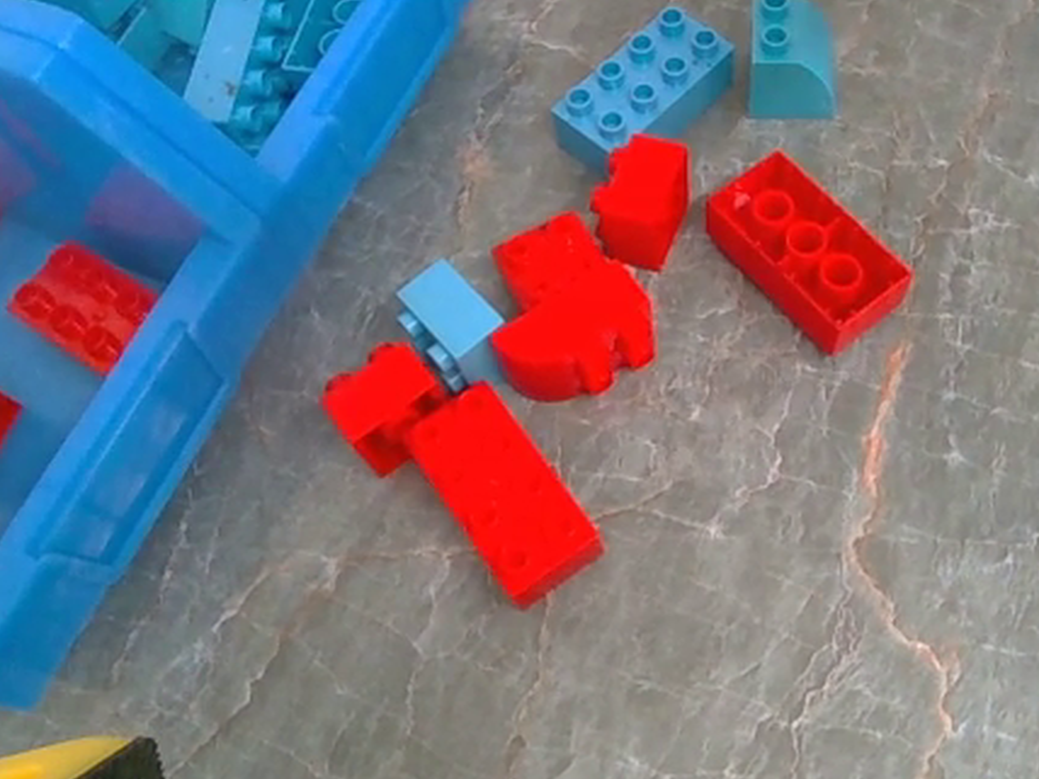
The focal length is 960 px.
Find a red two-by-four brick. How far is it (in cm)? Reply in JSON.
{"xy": [513, 503], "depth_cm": 28.2}
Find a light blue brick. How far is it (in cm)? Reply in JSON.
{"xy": [673, 66], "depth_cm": 33.9}
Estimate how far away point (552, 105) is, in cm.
36.2
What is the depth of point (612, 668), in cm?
28.1
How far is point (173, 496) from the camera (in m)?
0.313
